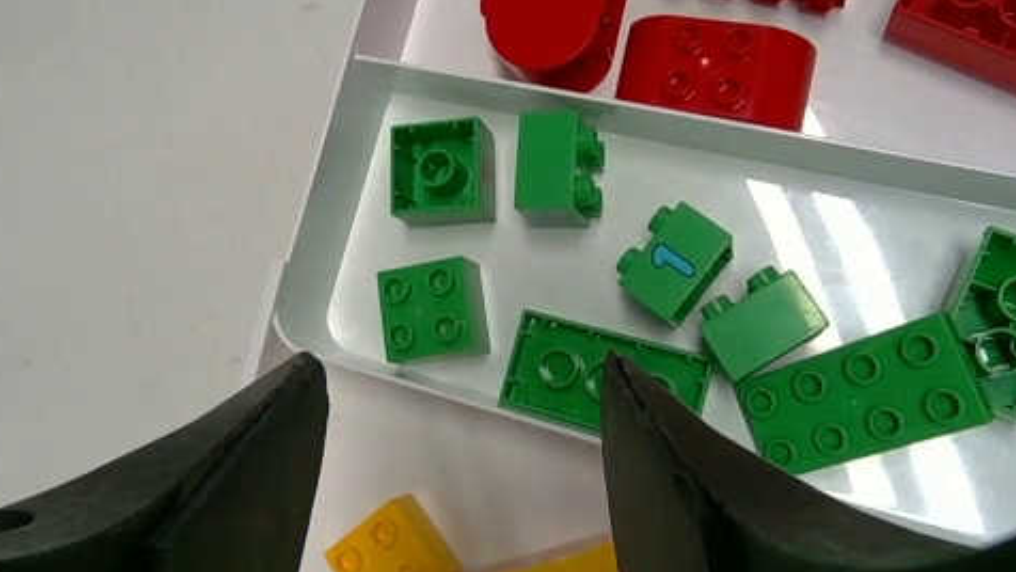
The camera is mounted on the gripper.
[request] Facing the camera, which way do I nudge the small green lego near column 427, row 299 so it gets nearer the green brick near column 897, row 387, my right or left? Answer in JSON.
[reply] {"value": "left"}
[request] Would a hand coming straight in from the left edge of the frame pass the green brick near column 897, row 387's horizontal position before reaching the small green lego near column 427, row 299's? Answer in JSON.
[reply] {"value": "no"}
